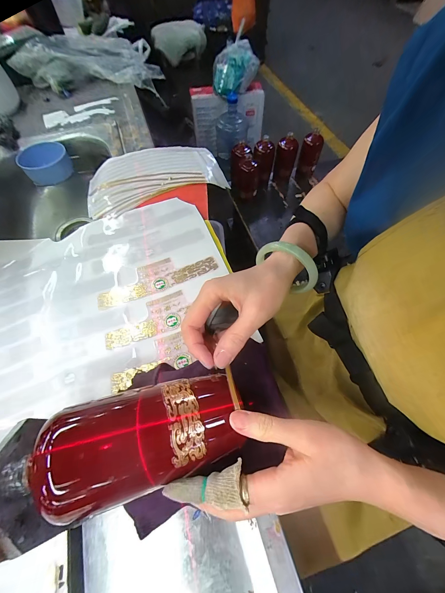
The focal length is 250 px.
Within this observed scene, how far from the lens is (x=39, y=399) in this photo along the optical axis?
318 millimetres

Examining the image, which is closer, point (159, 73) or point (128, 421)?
point (128, 421)

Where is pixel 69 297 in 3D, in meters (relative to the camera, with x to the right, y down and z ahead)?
(-0.238, 0.002, 0.388)

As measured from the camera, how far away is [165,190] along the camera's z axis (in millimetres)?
504

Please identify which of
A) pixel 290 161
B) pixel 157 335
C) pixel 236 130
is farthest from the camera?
pixel 236 130

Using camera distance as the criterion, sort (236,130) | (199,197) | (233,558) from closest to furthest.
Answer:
(233,558) < (199,197) < (236,130)

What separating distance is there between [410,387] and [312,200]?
278 mm

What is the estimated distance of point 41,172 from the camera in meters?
0.598

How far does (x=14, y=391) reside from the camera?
1.067ft

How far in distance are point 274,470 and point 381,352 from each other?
0.133 m

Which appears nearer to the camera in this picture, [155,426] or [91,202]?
[155,426]

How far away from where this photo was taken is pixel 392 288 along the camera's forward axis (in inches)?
7.54

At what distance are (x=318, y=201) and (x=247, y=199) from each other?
72.8cm

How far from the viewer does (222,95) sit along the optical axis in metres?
1.572

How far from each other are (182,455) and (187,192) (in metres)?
0.455

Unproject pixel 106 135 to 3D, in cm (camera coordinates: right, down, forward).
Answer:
(-28.7, -39.8, 63.1)

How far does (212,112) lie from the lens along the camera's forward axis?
63.36 inches

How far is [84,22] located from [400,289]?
1781 millimetres

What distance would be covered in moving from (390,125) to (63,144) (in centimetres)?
70.5

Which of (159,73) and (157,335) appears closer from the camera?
(157,335)

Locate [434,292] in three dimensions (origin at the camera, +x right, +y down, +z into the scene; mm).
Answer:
(135, -2, 154)

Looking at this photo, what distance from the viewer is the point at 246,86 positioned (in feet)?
5.261

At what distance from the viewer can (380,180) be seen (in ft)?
0.752
